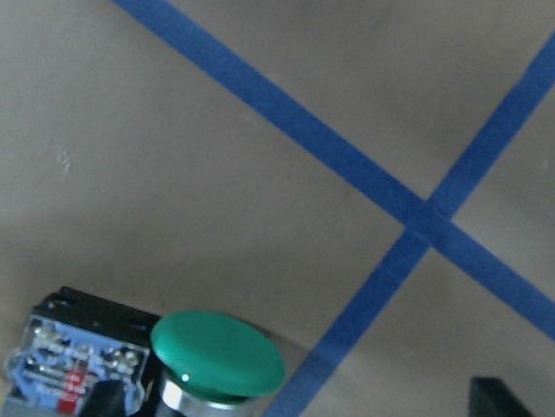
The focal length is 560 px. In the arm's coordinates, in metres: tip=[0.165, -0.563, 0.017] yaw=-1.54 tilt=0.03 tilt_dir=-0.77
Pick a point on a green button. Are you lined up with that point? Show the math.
Green button: at (216, 359)
Where the gripper would land: (293, 362)
Offset right in the picture ≈ -0.023 m
Offset up in the picture ≈ 0.015 m
Picture right, in the arm's axes = (cos(yaw), sin(yaw)) = (cos(-1.54), sin(-1.54)) = (0.031, -1.000)
Picture up, in the arm's axes = (-sin(yaw), cos(yaw)) = (1.000, 0.031)
Move = offset right * picture right + offset up * picture up = -0.023 * (0.031, -1.000) + 0.015 * (1.000, 0.031) = (0.014, 0.023) m
New position = tip + move = (0.165, -0.563) + (0.014, 0.023) = (0.179, -0.540) m
Distance to move = sqrt(0.014^2 + 0.023^2) = 0.027 m
Lined up (within 0.02 m)? 0.027 >= 0.02, so no
